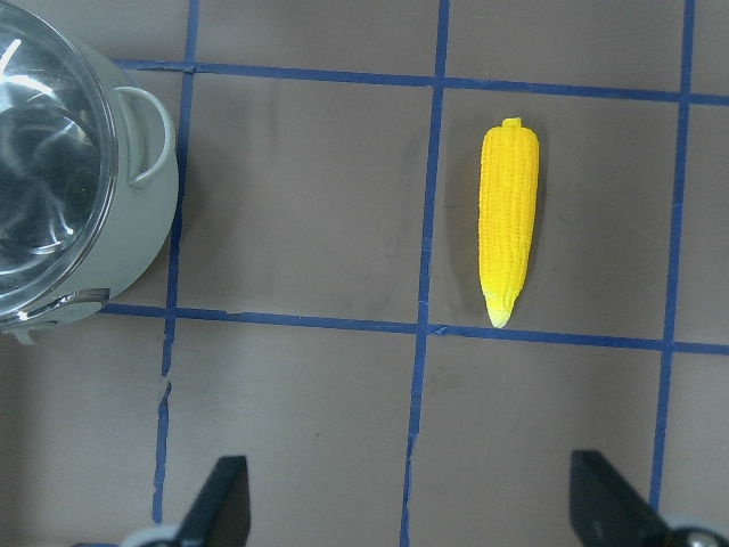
Prompt: in the cam frame, jaws up or down toward the corn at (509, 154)
Return JSON.
Response: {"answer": "up"}

Prompt: what's the forward distance to the corn from the fingertips along the tool axis
[millimeters] Return JSON.
Response: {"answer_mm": 323}

Prompt: What's the left-right separation from the fingertips to the corn? [millimeters] Return JSON. Positive means right.
Response: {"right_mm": 111}

